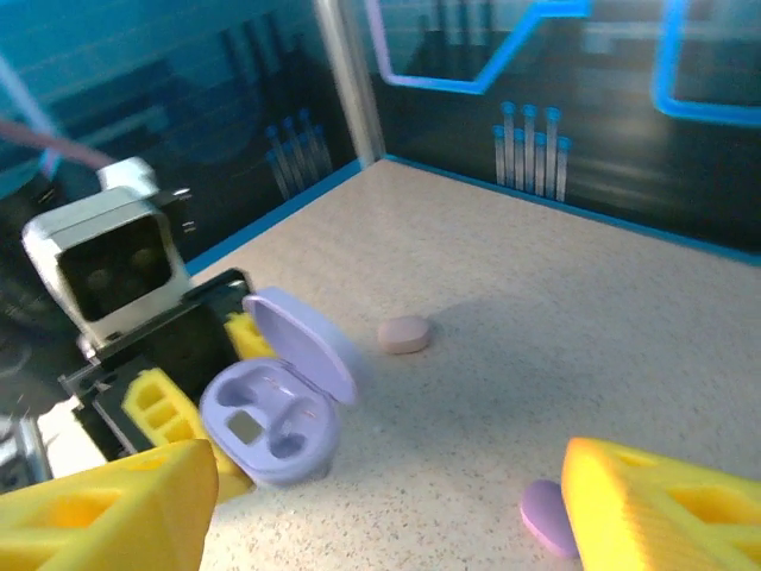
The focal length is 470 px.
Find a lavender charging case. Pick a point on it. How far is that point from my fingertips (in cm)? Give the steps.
Where the fingertips would meet: at (389, 463), depth ≈ 9.3 cm
Lavender charging case: at (268, 409), depth ≈ 17.8 cm
Ahead = object depth - fingertip depth = 17.8 - 9.3 = 8.5 cm
Right of the fingertips ≈ -4.5 cm
Down from the fingertips ≈ 1.1 cm
Distance = sqrt(ahead^2 + right^2 + down^2) = sqrt(8.5^2 + (-4.5)^2 + 1.1^2) = 9.7 cm
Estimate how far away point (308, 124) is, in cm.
88.2
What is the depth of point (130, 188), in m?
0.195
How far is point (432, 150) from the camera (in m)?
0.867
